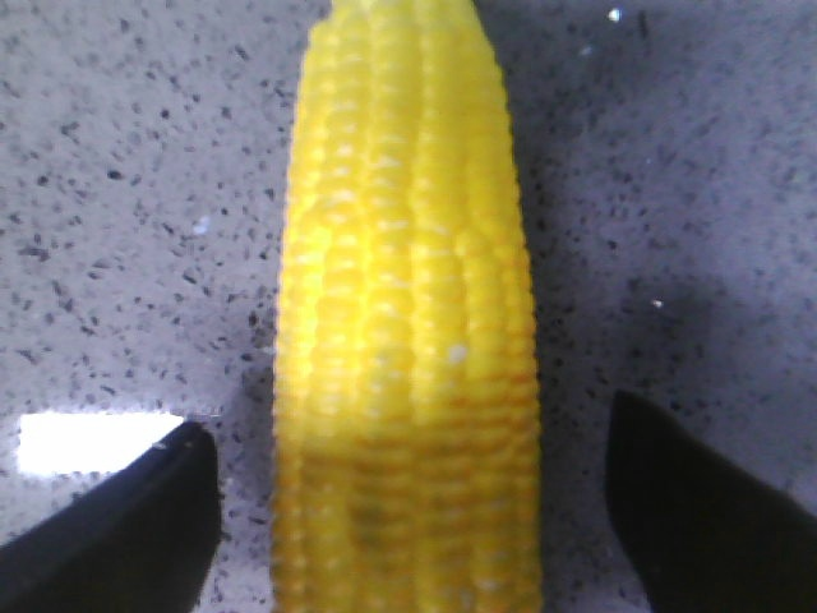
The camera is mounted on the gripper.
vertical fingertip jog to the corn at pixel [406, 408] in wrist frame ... up 2.2 cm
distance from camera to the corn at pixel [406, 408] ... 9.3 cm
